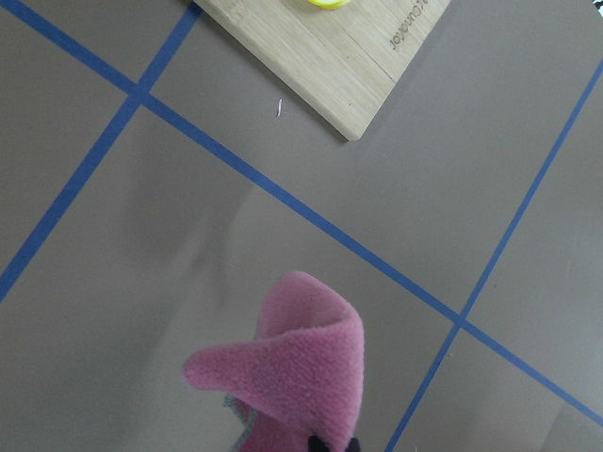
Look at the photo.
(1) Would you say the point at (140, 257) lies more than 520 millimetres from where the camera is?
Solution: No
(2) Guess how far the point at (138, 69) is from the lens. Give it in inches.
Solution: Approximately 12.7 inches
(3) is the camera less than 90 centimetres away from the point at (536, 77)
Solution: Yes
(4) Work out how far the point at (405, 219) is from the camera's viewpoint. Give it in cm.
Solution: Approximately 43.5 centimetres
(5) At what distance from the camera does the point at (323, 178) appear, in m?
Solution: Approximately 0.394 metres
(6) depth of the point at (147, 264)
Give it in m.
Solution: Approximately 0.341 metres
